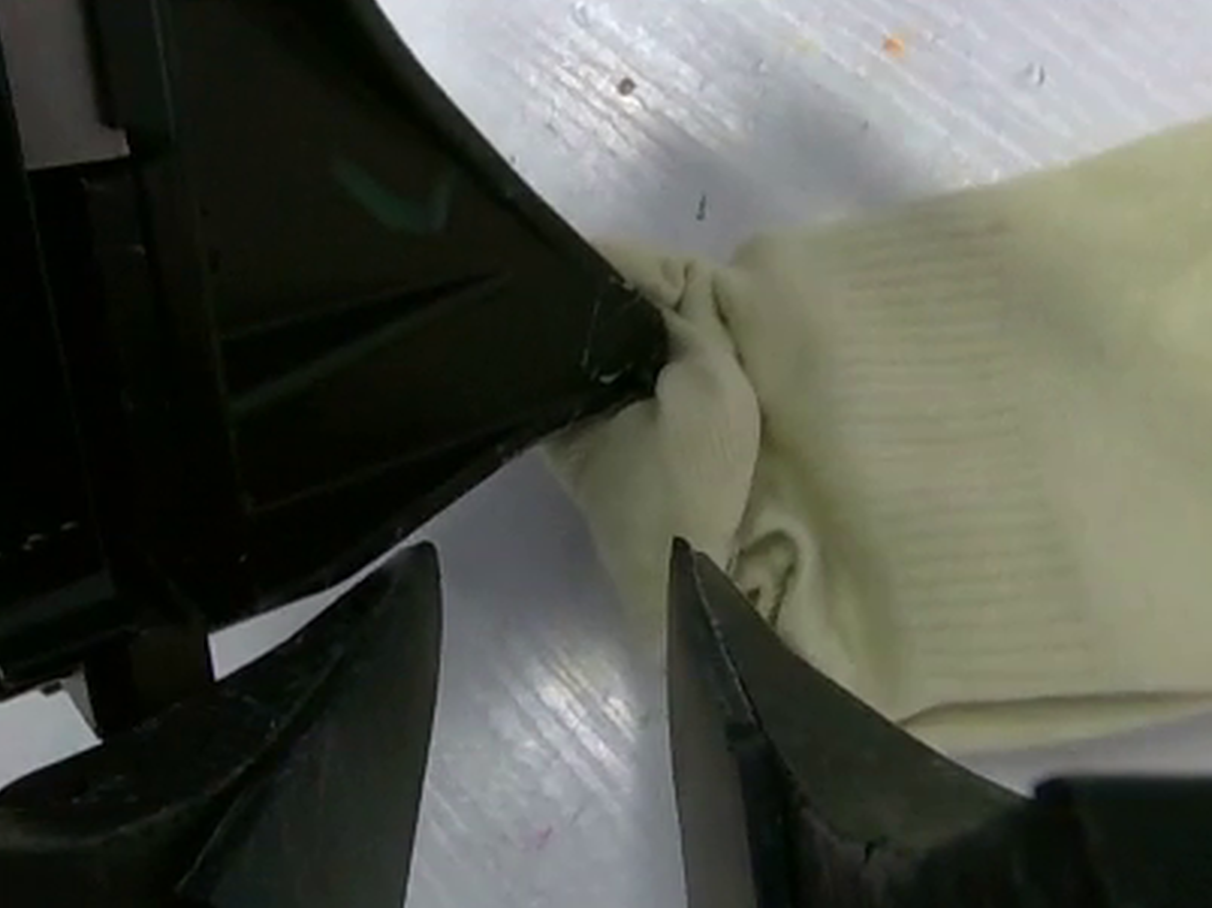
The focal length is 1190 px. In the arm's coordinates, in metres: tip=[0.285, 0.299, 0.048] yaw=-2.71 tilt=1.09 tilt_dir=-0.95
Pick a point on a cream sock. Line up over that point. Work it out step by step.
Cream sock: at (1141, 435)
Where the gripper would land: (622, 590)
Offset right in the picture ≈ 0.073 m
Offset up in the picture ≈ 0.019 m
Picture right, in the arm's axes = (cos(yaw), sin(yaw)) = (cos(-2.71), sin(-2.71)) = (-0.908, -0.418)
Picture up, in the arm's axes = (-sin(yaw), cos(yaw)) = (0.418, -0.908)
Move = offset right · picture right + offset up · picture up = 0.073 · (-0.908, -0.418) + 0.019 · (0.418, -0.908) = (-0.058, -0.048) m
Target = tip + move = (0.285, 0.299) + (-0.058, -0.048) = (0.227, 0.251) m
Length of the move = √((-0.058)² + (-0.048)²) = 0.075 m
Already lined up (within 0.02 m)? 0.075 ≥ 0.02, so no
